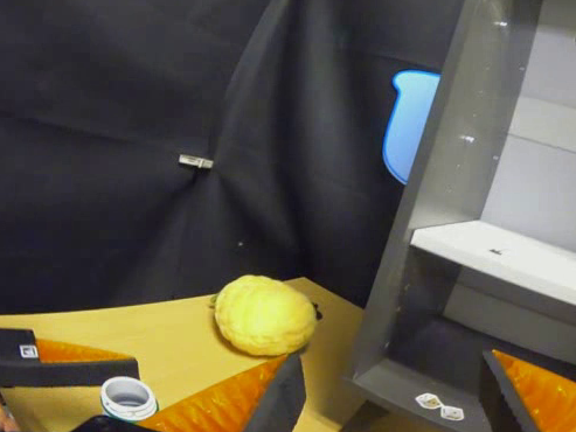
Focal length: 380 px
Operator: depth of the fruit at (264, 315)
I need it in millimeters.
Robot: 554
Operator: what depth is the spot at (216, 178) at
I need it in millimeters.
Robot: 1031
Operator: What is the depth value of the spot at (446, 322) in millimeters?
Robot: 544
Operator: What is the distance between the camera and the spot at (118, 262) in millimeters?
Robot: 907
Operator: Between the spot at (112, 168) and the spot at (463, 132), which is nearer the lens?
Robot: spot at (463, 132)
